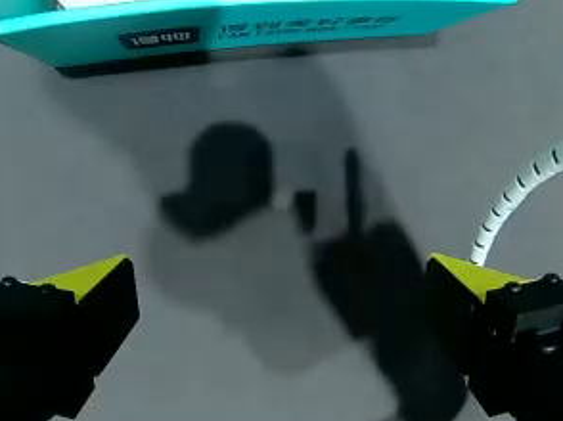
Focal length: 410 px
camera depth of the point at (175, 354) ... 38 cm
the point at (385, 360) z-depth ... 43 cm
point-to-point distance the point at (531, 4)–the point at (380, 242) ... 35 cm
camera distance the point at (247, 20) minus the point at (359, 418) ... -21 cm
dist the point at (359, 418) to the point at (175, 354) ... 23 cm
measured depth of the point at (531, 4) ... 39 cm
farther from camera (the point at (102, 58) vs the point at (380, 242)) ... The point at (380, 242)
